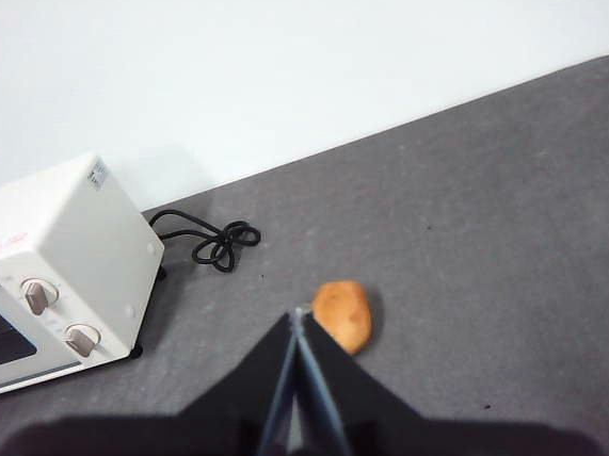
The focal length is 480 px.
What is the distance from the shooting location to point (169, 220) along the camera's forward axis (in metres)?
0.87

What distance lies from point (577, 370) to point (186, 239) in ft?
1.93

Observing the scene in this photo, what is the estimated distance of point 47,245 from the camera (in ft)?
1.61

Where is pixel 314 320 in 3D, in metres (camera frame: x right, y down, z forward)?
(0.002, 0.024, 0.124)

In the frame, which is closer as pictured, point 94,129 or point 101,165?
point 101,165

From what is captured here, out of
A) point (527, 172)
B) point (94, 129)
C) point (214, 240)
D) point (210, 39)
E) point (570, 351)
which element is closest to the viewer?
point (570, 351)

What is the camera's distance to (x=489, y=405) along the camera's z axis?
40.7 cm

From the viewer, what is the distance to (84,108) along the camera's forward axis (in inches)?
31.77

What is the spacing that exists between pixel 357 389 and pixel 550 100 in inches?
29.80

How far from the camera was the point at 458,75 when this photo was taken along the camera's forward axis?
2.555 ft

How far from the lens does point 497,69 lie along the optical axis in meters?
0.77

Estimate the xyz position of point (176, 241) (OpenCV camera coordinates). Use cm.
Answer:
(-21.4, 2.2, 80.1)

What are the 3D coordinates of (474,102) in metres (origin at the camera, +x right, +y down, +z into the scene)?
(0.279, -0.207, 0.798)

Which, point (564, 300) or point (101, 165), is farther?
point (101, 165)

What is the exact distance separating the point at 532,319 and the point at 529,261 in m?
0.07

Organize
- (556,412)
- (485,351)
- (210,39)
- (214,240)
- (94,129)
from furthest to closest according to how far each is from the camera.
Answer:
(94,129) > (210,39) > (214,240) > (485,351) > (556,412)

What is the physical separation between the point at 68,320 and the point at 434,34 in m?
0.64

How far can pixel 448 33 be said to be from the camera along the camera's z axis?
0.74m

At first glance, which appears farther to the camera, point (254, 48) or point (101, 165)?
point (254, 48)

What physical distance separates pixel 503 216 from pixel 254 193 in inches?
16.51

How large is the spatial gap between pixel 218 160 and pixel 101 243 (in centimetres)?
33.4

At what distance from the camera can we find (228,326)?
59.6 cm

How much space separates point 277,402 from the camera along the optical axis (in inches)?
3.43
